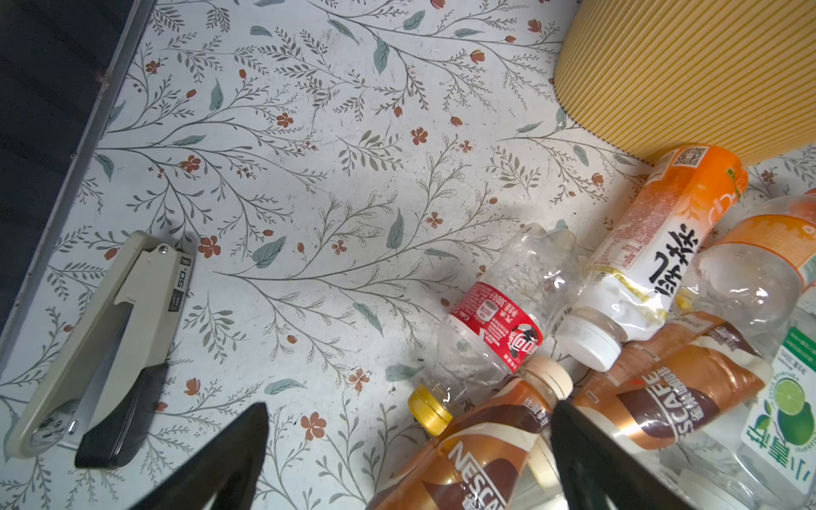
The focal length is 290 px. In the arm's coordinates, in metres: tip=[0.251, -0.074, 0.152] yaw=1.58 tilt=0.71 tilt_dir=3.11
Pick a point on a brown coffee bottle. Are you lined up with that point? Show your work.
Brown coffee bottle: at (477, 455)
Spot straight below the gripper: (399, 367)
Gap right in the picture ≈ 0.048 m
Gap up in the picture ≈ -0.043 m
Picture right, in the arm's axes = (cos(yaw), sin(yaw)) = (cos(1.58), sin(1.58)) = (-0.009, 1.000)
Picture up, in the arm's axes = (-sin(yaw), cos(yaw)) = (-1.000, -0.009)
Move = gap right × picture right + gap up × picture up = 0.048 × (-0.009, 1.000) + (-0.043) × (-1.000, -0.009) = (0.043, 0.048) m
Target = tip + move = (0.251, -0.074) + (0.043, 0.048) = (0.294, -0.026) m
Length of the move = √(0.043² + 0.048²) = 0.064 m
Lined up (within 0.02 m)? 0.064 ≥ 0.02, so no
